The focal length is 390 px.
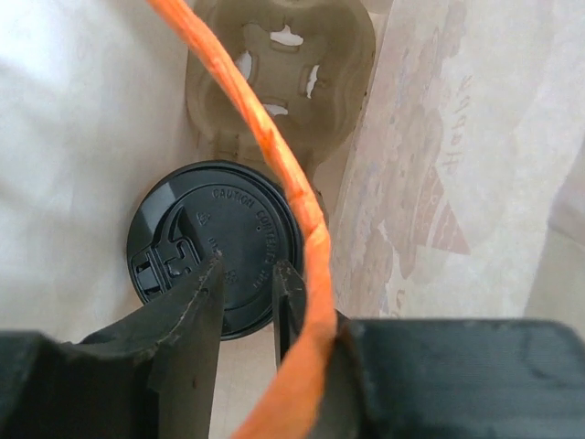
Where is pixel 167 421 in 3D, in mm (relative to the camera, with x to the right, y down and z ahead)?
(-22, 35, 67)

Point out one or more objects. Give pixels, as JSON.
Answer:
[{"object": "black lid", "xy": [213, 241]}, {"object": "cardboard cup carrier", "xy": [281, 64]}]

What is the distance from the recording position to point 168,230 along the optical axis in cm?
17.0

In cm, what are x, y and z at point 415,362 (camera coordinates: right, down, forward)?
(1.0, 1.2, 3.4)

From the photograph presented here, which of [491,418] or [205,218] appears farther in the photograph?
[205,218]

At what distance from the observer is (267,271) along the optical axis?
0.541 ft

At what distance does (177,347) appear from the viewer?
73mm

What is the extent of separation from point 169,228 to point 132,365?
0.13 meters

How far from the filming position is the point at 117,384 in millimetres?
47

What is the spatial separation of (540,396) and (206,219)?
0.14 metres

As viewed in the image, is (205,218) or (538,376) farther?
(205,218)

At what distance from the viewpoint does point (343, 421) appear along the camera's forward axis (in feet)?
0.11

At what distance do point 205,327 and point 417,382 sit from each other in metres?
0.08

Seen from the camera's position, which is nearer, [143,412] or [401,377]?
[401,377]

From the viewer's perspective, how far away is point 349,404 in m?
0.03

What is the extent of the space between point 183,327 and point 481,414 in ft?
0.20

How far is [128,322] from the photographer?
8.3 cm

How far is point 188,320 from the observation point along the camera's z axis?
85 mm
